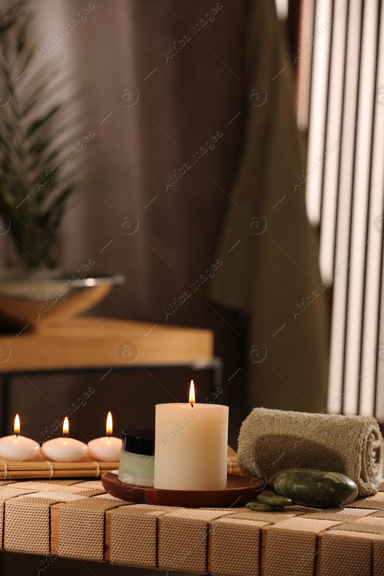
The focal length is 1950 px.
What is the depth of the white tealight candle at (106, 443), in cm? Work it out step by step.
Opposite edges: (109, 411), (109, 461)
Actual span: about 4.8 cm
Span in the image = 461 - 411 = 50 px
Distance from the camera = focal length * actual span / span in the image = 1950 * 4.8 / 50 = 187.2 cm
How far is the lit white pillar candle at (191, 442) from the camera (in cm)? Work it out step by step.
Opposite edges: (191, 381), (190, 490)
Actual span: about 9.6 cm
Span in the image = sqrt((191 - 190)^2 + (490 - 381)^2) = 109 px
Distance from the camera = focal length * actual span / span in the image = 1950 * 9.6 / 109 = 171.7 cm
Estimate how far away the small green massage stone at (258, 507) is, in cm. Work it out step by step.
Opposite edges: (245, 505), (273, 507)
Actual span: about 2.5 cm
Span in the image = sqrt((273 - 245)^2 + (507 - 505)^2) = 28 px
Distance from the camera = focal length * actual span / span in the image = 1950 * 2.5 / 28 = 174.1 cm
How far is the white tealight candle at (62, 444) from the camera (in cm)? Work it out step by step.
Opposite edges: (63, 421), (86, 453)
Actual span: about 3.8 cm
Span in the image = sqrt((86 - 63)^2 + (453 - 421)^2) = 39 px
Distance from the camera = focal length * actual span / span in the image = 1950 * 3.8 / 39 = 190.0 cm
